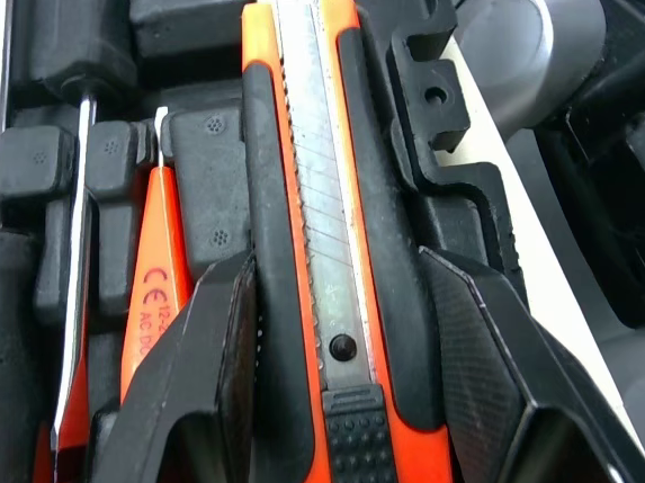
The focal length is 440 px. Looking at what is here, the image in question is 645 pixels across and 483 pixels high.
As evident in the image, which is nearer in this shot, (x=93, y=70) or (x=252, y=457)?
(x=252, y=457)

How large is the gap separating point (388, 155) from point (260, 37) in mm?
46

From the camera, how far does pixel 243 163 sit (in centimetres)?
10.8

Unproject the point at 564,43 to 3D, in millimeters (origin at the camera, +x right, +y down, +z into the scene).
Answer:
(139, -114, 253)

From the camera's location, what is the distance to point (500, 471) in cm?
6.3

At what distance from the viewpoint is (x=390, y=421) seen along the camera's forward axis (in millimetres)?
84

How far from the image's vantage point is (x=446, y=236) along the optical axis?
9.9 centimetres

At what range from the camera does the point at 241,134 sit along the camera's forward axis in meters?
0.110

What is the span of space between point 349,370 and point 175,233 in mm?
51

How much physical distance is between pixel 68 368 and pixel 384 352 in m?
0.069

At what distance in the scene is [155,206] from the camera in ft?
0.347

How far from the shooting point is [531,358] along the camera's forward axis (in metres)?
0.062

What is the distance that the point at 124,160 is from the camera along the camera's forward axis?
10.9 centimetres

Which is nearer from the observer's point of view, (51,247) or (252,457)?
(252,457)

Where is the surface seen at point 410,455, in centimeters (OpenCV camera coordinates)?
(1.6, 4.0, 8.2)

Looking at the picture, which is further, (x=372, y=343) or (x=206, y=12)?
(x=206, y=12)

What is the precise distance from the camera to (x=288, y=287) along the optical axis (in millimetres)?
93

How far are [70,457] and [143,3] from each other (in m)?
0.117

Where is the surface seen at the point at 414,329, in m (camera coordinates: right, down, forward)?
(0.018, 0.018, 0.089)

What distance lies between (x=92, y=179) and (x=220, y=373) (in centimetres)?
7.0
